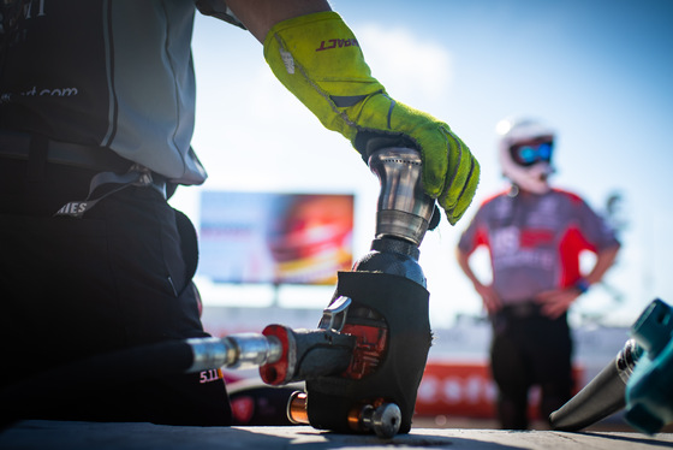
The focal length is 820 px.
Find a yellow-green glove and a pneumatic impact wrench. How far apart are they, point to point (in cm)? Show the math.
Yellow-green glove: at (368, 104), depth ~ 82.9 cm
Pneumatic impact wrench: at (380, 314), depth ~ 77.5 cm
Offset across the image ~ 20.8 cm
Depth offset = 82.9 - 77.5 = 5.4 cm
Straight-line distance = sqrt(offset across the image**2 + depth offset**2) = sqrt(20.8**2 + 5.4**2) = 21.5 cm
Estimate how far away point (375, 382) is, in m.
0.765
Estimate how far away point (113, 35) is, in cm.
88.5
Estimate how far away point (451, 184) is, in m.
0.833
